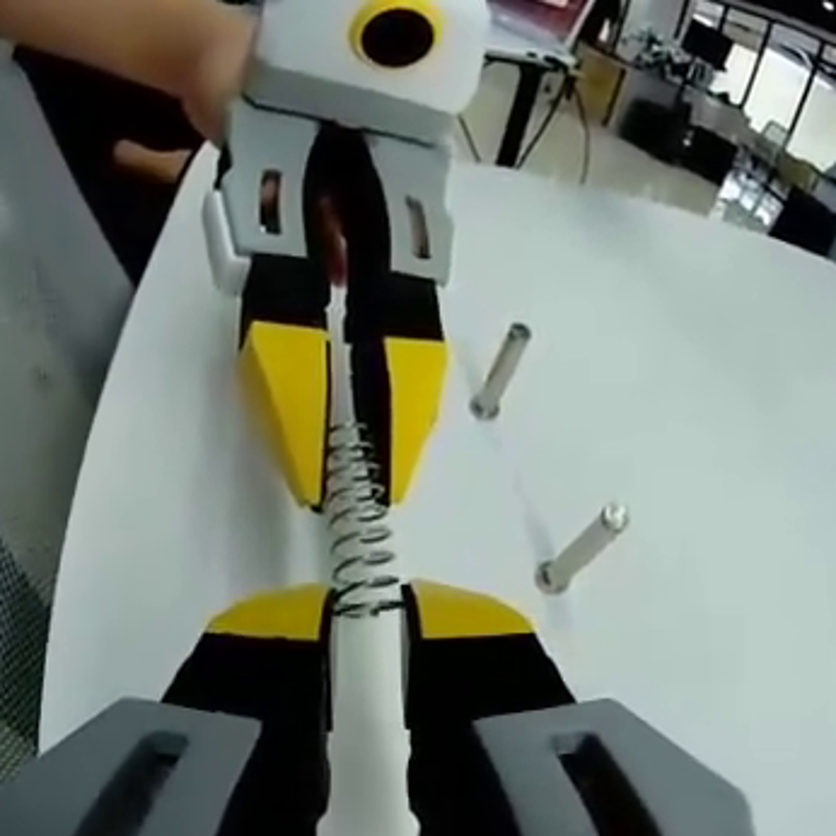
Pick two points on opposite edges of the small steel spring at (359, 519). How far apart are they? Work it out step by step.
Real size ≈ 1.5 cm
Edges: (328, 523), (385, 517)
Apparent size = sqrt((385 - 328)^2 + (523 - 517)^2) = 57 px
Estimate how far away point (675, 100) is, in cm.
345.6
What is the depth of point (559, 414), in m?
0.282
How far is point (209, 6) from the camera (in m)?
0.192
